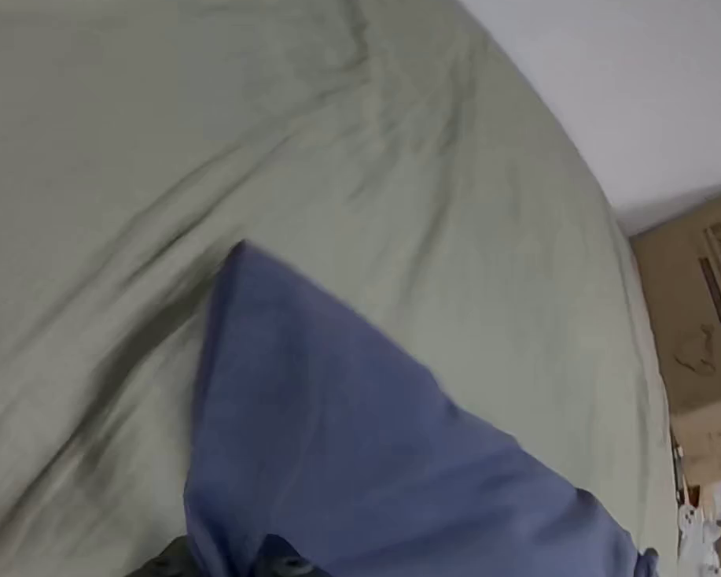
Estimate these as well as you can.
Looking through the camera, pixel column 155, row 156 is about 0.146 metres away.
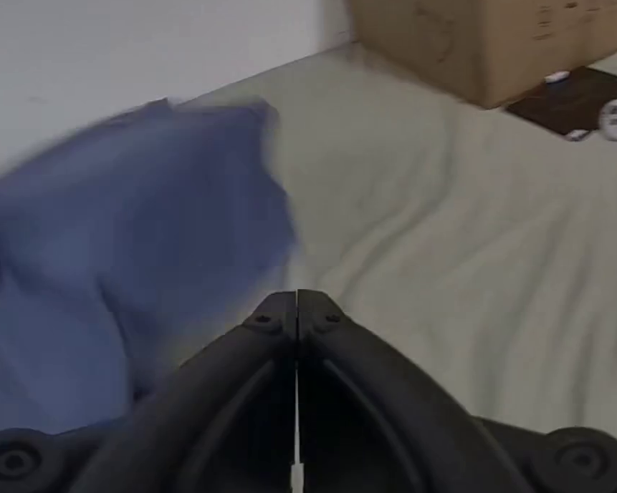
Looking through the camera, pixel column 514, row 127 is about 0.590 metres away.
